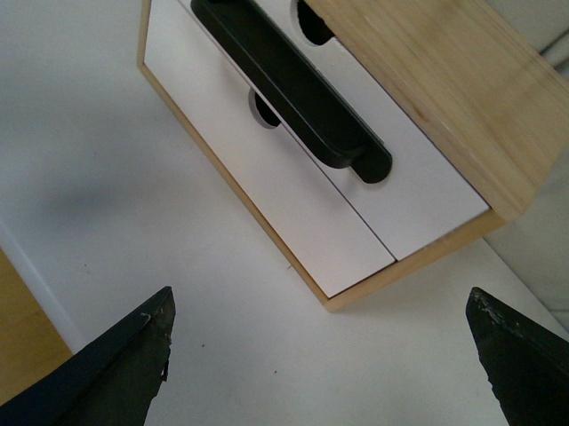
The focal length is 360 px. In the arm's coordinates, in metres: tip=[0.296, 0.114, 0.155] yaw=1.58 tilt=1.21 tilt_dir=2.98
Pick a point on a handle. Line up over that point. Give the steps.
Handle: pixel (339, 138)
Where the gripper would land: (171, 409)
Gap right in the image ≈ 0.043 m
Gap up in the image ≈ 0.129 m
Image right, in the arm's axes = (cos(yaw), sin(yaw)) = (cos(1.58), sin(1.58)) = (-0.009, 1.000)
Image up, in the arm's axes = (-sin(yaw), cos(yaw)) = (-1.000, -0.009)
Move = gap right * image right + gap up * image up = 0.043 * (-0.009, 1.000) + 0.129 * (-1.000, -0.009) = (-0.129, 0.042) m
Target = tip + move = (0.296, 0.114) + (-0.129, 0.042) = (0.167, 0.156) m
Distance to move = sqrt((-0.129)^2 + 0.042^2) = 0.136 m
Already lined up (within 0.02 m)? 0.136 >= 0.02, so no
